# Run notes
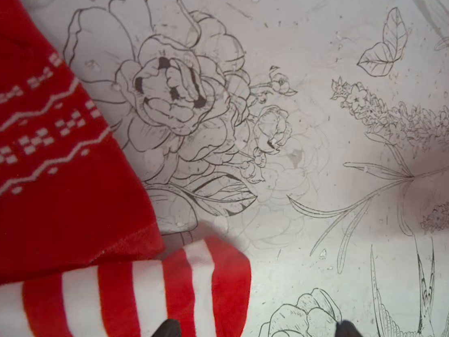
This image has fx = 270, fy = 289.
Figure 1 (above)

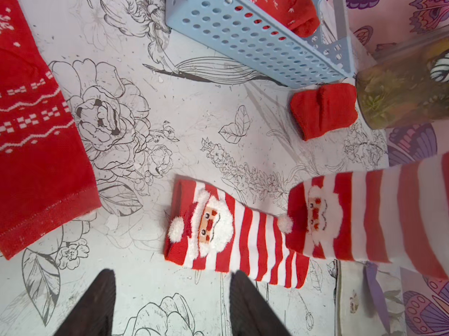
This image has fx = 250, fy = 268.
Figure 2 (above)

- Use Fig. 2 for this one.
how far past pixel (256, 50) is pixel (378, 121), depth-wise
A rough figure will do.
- Roughly 35 cm farther from the camera.
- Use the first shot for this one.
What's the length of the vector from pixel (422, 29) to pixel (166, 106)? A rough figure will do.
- Close to 24 cm.
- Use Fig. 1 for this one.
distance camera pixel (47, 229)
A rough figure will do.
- I'd estimate 15 cm.
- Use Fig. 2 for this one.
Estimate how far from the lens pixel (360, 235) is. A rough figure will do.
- It's 24 cm away.
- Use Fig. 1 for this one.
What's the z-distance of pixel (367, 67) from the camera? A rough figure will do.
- It's about 21 cm away.
